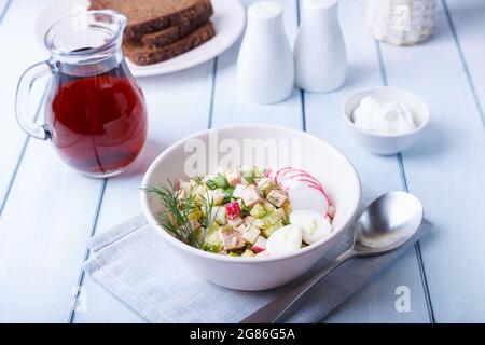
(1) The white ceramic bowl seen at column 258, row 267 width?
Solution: 0.162 metres
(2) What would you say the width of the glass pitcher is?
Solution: 0.104 metres
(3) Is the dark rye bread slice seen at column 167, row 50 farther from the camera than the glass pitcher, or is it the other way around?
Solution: the dark rye bread slice
